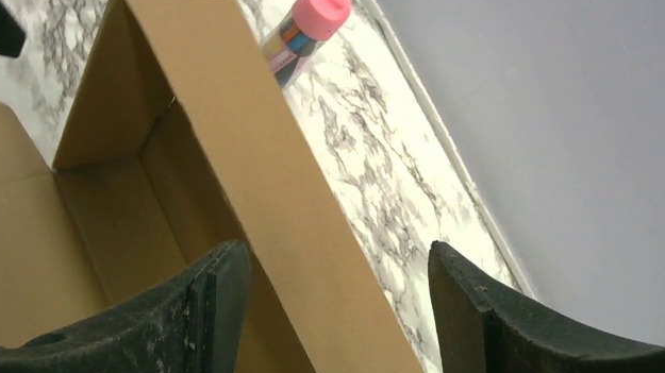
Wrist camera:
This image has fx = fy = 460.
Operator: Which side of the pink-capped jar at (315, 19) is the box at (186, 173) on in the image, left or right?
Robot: Left
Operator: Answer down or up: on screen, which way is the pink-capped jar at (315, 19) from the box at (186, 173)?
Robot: Up
